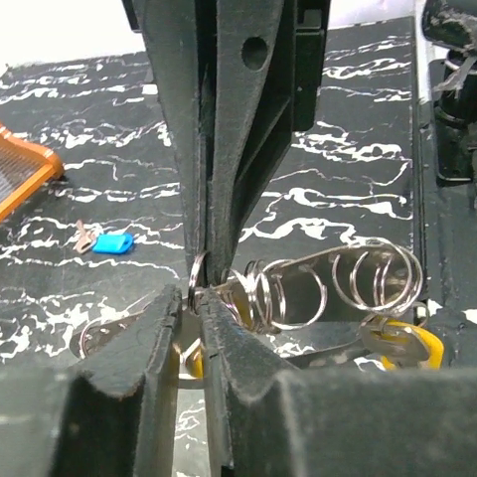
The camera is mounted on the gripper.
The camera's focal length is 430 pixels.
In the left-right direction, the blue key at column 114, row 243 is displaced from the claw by 7.8 centimeters left.
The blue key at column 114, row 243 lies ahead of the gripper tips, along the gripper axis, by 19.1 centimeters.
